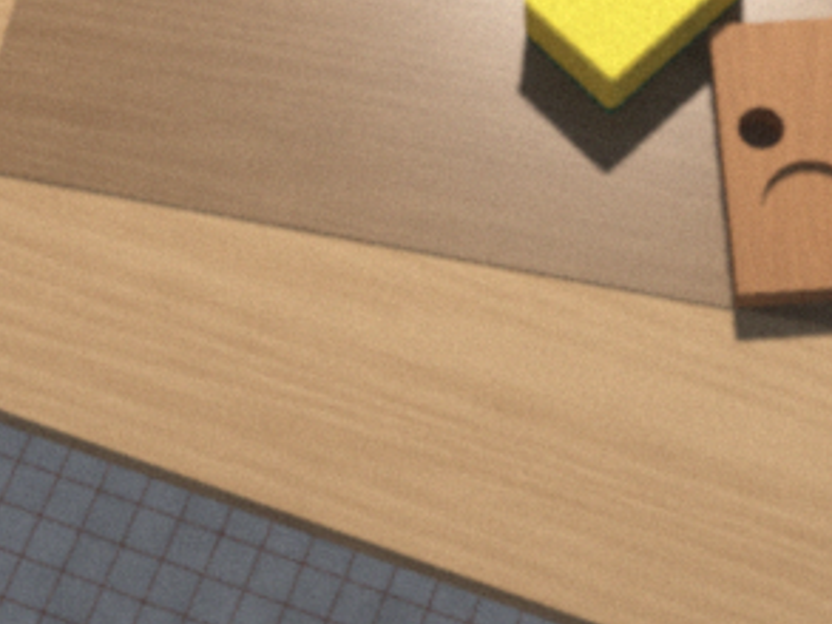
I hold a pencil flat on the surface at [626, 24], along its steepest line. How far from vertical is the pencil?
90 deg.
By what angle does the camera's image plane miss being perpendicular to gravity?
20 deg.
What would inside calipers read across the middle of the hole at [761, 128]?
0.024 metres.
